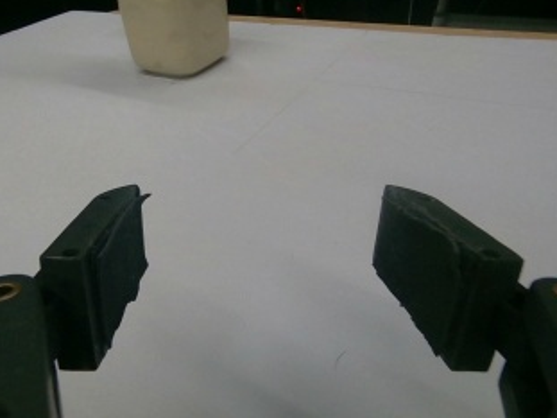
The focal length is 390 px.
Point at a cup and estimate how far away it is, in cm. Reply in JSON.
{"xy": [174, 29], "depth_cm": 32.9}
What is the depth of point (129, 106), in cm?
32.6
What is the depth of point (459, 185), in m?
0.203
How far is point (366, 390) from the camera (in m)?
0.128
